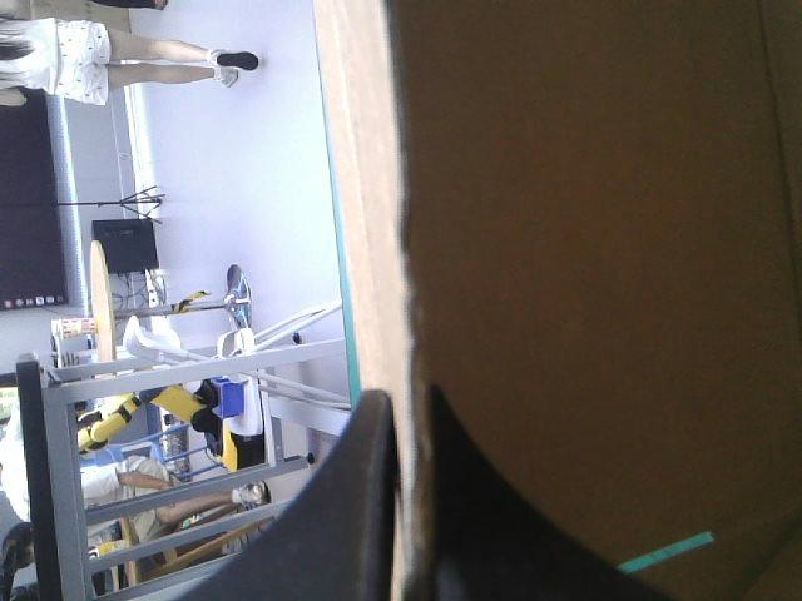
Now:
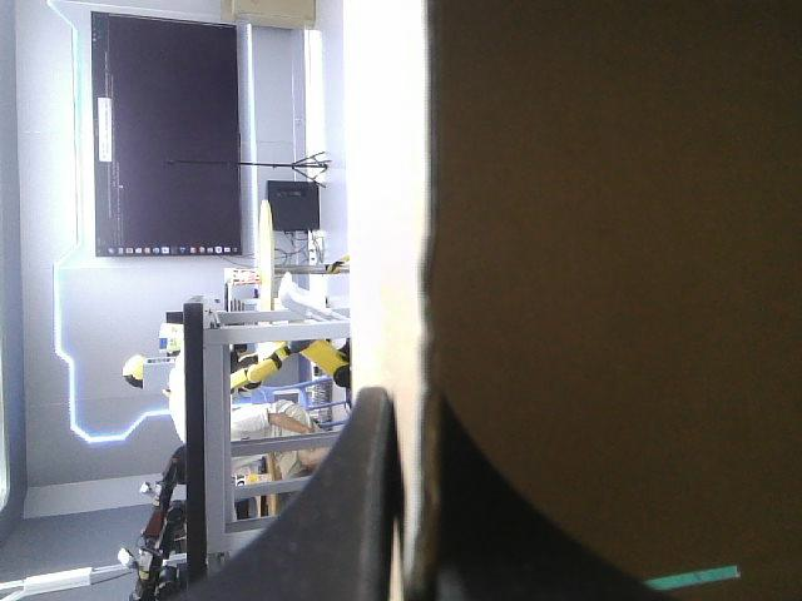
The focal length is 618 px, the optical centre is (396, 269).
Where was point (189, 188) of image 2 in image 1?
out of view
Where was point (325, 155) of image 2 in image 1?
[157, 189]
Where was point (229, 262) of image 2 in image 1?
[55, 313]
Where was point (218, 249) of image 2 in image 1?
[39, 300]
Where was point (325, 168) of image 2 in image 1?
[159, 203]
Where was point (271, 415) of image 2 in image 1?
[121, 474]
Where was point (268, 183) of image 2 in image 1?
[94, 223]
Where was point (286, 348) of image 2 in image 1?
[135, 399]
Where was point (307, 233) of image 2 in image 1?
[144, 273]
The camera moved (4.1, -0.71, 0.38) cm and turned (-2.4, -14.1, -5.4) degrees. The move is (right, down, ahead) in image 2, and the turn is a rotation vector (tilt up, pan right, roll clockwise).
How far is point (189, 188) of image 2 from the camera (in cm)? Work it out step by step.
In image 1: out of view, so can't triangulate
Depth ≈ 512.7 cm
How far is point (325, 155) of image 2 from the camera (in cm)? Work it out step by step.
In image 1: (157, 189)
Lens distortion: small
Corrected for the turn = (157, 189) rotated by (2.4, 14.1, 5.4) degrees = (328, 154)
Disparity in x = 328 − 325 = 3 px, too small to triangulate
Depth ≈ 552.5 cm
